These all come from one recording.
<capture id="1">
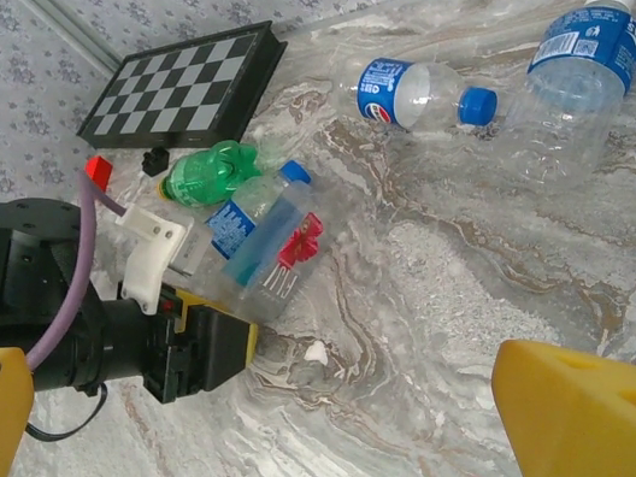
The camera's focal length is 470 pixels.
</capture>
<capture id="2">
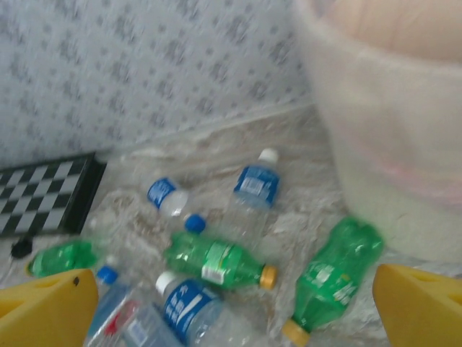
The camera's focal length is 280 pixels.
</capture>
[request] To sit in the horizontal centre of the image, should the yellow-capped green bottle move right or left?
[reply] left
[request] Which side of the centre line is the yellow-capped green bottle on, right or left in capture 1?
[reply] left
